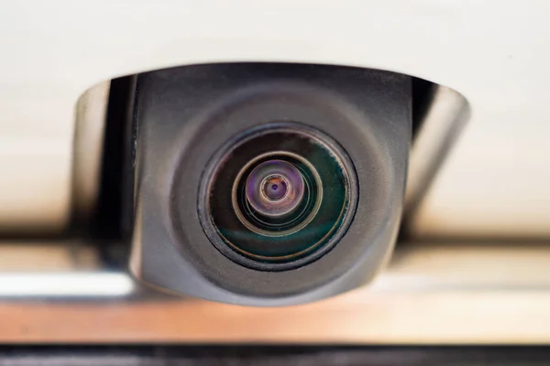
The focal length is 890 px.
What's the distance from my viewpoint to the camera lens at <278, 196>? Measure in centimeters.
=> 7.8cm
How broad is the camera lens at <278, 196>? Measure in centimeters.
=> 1.4cm
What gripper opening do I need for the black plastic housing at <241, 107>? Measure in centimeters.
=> 2.4cm
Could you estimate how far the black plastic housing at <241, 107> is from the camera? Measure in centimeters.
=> 7.2cm
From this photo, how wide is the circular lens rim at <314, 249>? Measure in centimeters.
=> 1.4cm
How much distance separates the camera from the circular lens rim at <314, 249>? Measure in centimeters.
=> 7.7cm
